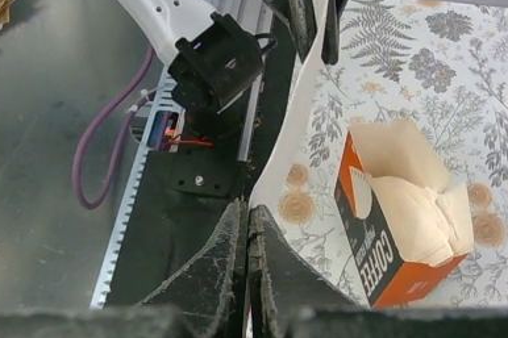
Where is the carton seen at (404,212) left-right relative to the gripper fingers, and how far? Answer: The left/right displacement of the carton seen at (404,212) relative to the tool tip is 13.5 cm right.
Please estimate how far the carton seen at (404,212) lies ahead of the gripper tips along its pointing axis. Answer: Ignoring sideways offset, the carton seen at (404,212) is ahead of the fingertips along the gripper's pointing direction by 16.4 cm.
